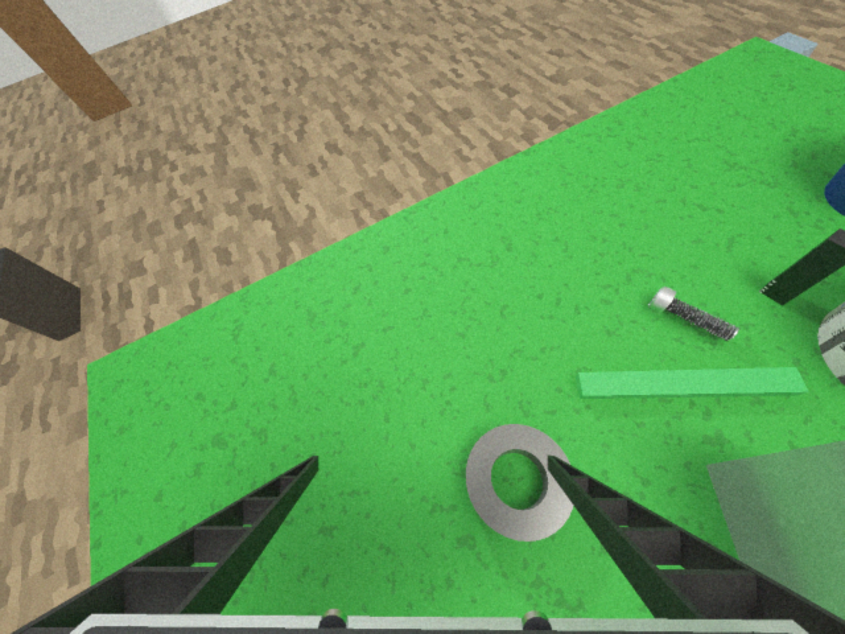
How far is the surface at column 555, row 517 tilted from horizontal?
~0 deg

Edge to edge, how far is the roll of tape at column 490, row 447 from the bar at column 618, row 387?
~3.9 centimetres

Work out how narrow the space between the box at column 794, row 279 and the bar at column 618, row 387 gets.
~5.1 centimetres

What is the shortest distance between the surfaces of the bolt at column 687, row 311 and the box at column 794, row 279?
~4.5 centimetres

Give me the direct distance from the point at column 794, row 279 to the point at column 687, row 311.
~6.7 centimetres

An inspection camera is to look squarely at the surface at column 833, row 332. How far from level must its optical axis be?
~5 deg

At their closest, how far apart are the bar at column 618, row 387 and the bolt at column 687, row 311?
~1.9 centimetres

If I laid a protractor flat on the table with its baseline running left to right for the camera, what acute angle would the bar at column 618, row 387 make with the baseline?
~1 deg

